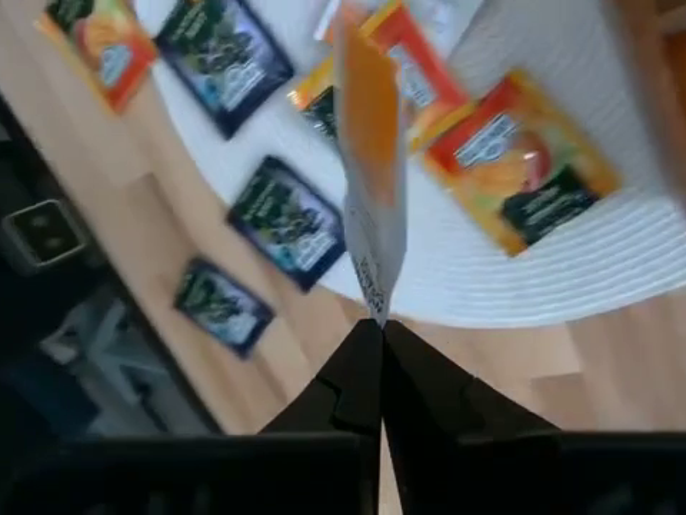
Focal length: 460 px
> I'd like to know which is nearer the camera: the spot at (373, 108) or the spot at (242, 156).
spot at (373, 108)
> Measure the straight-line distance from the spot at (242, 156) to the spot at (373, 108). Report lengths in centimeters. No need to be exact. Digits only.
21
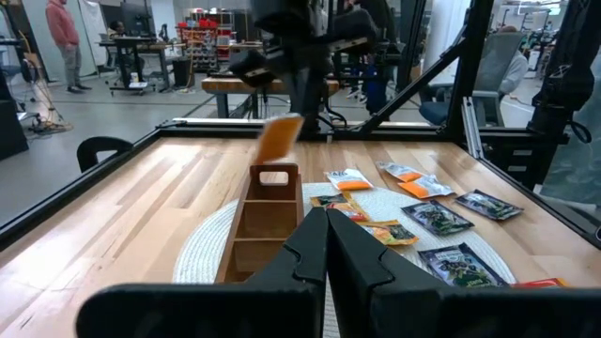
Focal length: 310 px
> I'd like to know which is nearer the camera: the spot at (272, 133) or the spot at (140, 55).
spot at (272, 133)
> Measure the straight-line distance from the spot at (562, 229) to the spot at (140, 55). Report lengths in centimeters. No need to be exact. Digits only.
498
